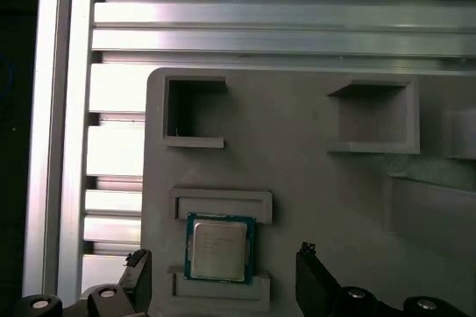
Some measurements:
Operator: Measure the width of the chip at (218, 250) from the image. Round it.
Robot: Probably around 4 centimeters.
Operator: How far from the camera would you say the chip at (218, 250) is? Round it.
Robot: That's 19 centimeters.
